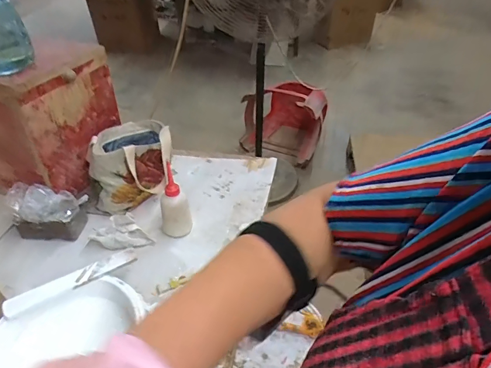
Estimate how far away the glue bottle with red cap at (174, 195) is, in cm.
76.2
